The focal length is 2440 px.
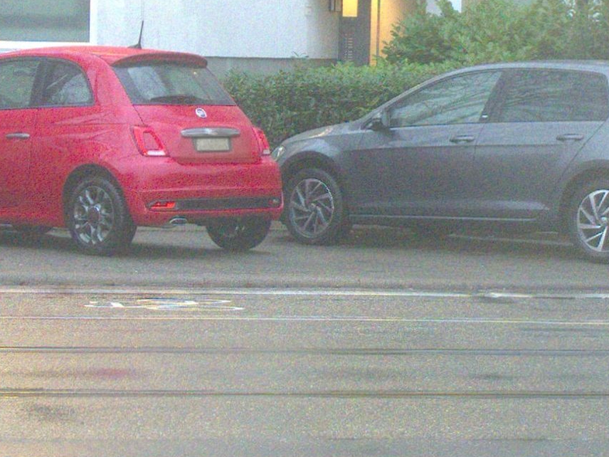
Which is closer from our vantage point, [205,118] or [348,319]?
[348,319]

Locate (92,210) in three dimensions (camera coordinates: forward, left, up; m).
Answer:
(17.19, 1.50, 0.13)

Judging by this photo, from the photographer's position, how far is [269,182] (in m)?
17.5

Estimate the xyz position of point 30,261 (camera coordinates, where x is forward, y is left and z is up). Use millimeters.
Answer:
(16849, 1895, -230)

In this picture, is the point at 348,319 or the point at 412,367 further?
the point at 348,319

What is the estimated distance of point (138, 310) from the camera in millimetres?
13722

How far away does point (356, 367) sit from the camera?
1118 centimetres

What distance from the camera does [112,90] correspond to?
17396mm

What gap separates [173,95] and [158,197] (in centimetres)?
86

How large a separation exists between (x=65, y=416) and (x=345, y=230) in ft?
31.2

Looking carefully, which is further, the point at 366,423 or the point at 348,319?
the point at 348,319

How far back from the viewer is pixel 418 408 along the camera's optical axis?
10.1 metres

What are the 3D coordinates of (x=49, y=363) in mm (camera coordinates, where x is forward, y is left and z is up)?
(11171, 1171, -617)

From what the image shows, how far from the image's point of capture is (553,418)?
9921mm

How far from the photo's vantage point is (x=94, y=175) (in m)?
17.4

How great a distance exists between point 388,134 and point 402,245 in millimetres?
949

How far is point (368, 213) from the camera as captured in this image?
61.5ft

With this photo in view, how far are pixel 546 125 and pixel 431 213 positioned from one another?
112 cm

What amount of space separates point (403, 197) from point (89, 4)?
309 inches

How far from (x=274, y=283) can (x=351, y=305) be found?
115cm

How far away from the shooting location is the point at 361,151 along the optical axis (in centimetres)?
1896

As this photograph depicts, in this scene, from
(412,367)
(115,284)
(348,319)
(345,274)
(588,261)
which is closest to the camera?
(412,367)

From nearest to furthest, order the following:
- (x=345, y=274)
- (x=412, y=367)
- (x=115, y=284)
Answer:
(x=412, y=367)
(x=115, y=284)
(x=345, y=274)
